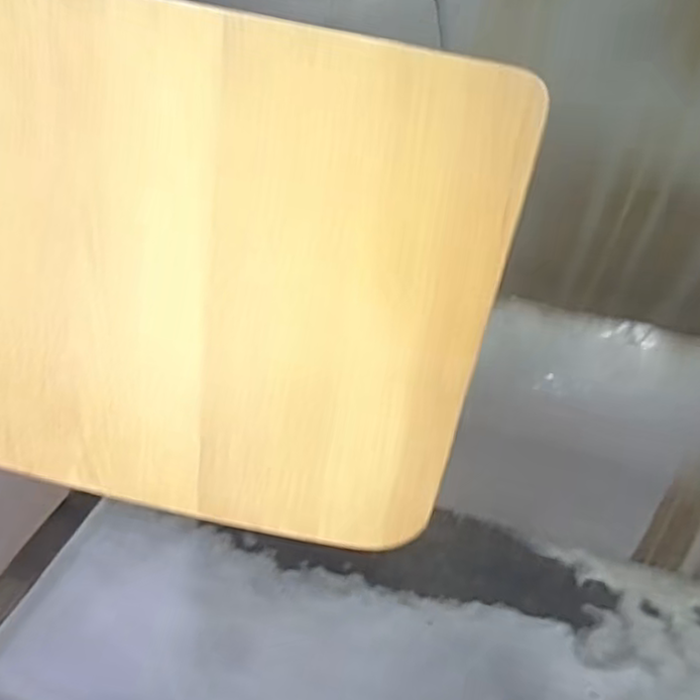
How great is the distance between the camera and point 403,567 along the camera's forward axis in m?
2.116

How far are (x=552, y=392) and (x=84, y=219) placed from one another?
165.9cm

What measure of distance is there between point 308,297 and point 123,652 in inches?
67.20

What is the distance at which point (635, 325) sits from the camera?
1.786 m

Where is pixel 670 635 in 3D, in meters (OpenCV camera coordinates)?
(0.932, 0.830, 2.029)

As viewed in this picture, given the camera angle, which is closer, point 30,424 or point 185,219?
point 185,219

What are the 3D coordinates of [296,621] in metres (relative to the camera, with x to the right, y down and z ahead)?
(-0.159, 0.781, 1.992)

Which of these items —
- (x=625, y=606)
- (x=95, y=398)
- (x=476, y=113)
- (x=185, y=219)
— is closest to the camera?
(x=476, y=113)

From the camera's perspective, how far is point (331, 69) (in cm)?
43.3

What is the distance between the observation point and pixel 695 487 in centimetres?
187.1

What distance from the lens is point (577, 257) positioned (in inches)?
57.05

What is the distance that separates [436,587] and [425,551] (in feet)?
0.362

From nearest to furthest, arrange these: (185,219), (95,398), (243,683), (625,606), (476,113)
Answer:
1. (476,113)
2. (185,219)
3. (95,398)
4. (243,683)
5. (625,606)

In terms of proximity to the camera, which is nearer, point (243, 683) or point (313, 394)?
point (313, 394)

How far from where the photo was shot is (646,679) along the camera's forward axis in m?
1.871

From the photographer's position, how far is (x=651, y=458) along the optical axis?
191.3 cm

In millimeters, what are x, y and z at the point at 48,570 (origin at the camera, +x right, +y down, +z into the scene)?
(-852, 618, 1934)

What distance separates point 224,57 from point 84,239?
0.564 ft

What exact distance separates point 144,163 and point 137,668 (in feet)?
5.724

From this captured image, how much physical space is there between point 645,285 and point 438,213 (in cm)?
119.3

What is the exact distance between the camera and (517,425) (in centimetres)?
202.8

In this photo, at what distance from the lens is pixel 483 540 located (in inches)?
84.03

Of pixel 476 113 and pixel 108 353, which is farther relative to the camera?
pixel 108 353
